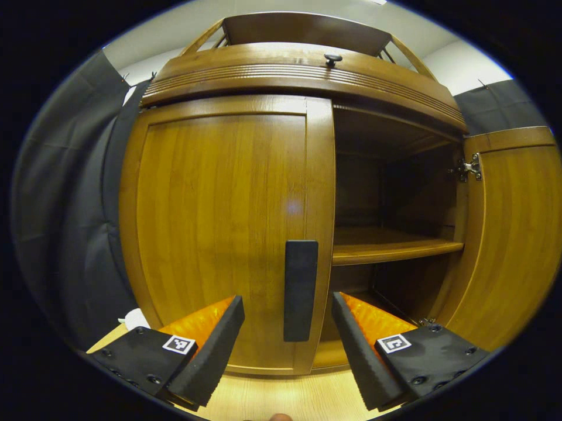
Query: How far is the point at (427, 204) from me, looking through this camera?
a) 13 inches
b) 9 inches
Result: a
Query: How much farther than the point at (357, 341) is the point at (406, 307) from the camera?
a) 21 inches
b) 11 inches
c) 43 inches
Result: b
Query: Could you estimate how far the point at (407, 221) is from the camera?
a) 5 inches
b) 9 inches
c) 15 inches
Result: c
